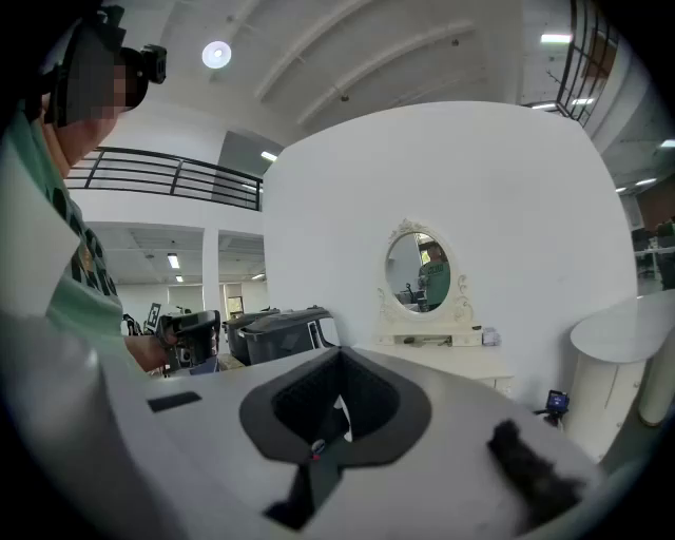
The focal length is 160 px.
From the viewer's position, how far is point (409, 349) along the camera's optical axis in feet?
2.98

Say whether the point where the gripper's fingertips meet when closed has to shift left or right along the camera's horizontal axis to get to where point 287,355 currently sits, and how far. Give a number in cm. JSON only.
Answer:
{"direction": "left", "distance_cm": 33.2}

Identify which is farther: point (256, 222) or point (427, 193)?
point (256, 222)

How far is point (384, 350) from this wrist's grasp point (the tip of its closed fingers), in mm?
1037

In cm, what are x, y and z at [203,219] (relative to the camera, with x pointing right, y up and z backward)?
(-208.7, 77.5, -191.1)

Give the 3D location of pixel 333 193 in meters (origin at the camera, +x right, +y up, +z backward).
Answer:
(-0.075, 0.789, -1.527)

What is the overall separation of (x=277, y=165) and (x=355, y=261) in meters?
2.40

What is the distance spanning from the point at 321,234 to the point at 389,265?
81.8cm

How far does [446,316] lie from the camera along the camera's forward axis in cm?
89.8

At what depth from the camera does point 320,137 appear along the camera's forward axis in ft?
5.58

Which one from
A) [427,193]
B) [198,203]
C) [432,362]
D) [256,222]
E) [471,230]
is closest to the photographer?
[432,362]

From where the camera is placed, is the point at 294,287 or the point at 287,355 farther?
the point at 294,287

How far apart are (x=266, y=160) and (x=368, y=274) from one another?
428.3 centimetres

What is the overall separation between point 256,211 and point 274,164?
0.95 meters

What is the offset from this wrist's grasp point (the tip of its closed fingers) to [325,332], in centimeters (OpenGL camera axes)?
(-11.6, -42.4, -107.9)

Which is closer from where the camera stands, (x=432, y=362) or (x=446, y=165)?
(x=432, y=362)

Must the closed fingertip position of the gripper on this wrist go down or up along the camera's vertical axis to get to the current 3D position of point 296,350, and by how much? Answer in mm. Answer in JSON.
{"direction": "down", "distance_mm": 470}

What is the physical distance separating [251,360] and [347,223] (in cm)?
137.6

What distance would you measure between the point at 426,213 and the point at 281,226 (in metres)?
1.95

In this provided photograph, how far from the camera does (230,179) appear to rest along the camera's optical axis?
2402mm

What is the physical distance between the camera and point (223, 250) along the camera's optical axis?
304.7cm

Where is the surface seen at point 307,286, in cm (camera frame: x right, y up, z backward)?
(-39.0, -17.6, -181.4)

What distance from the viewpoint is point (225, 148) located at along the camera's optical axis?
2736 mm

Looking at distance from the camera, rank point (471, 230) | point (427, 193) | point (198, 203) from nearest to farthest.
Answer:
point (471, 230)
point (427, 193)
point (198, 203)

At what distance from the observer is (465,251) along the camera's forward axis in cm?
82.6

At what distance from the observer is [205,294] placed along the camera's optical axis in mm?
1818

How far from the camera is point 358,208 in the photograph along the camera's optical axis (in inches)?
52.74
